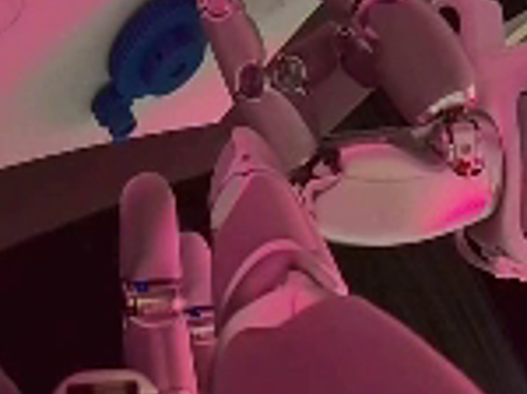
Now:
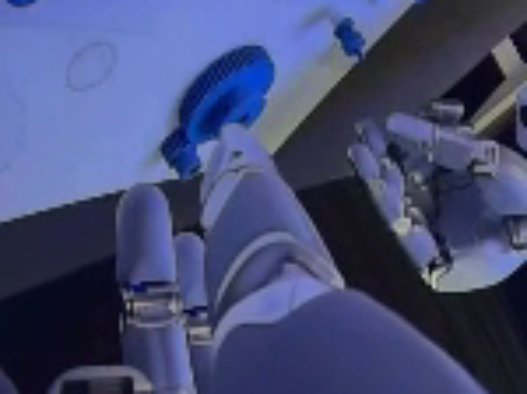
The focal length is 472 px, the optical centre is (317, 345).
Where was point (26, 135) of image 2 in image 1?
out of view
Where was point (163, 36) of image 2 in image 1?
out of view
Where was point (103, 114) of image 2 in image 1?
[16, 66]
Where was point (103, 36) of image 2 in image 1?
out of view
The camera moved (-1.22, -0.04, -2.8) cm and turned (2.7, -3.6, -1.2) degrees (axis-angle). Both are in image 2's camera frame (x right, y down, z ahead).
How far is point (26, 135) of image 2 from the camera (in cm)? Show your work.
Same point in image 1: out of view, so can't triangulate
Depth by eye ≈ 17.1 cm
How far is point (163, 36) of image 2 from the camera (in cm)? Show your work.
Same point in image 1: out of view, so can't triangulate
Depth by eye ≈ 18.5 cm
